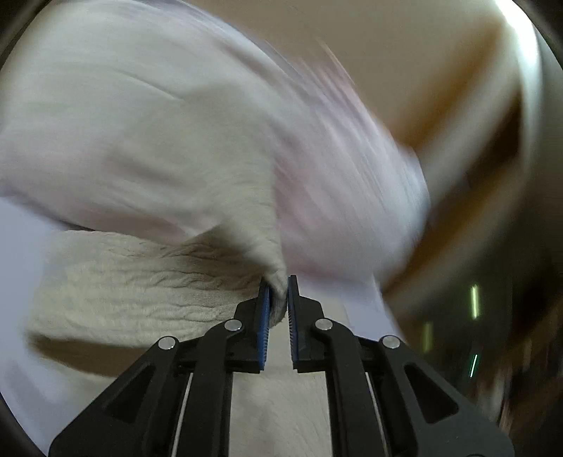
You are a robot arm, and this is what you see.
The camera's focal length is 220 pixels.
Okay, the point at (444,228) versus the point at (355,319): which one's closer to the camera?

the point at (355,319)

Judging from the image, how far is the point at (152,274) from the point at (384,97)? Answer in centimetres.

54.9 centimetres

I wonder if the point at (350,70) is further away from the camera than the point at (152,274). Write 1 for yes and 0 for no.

1

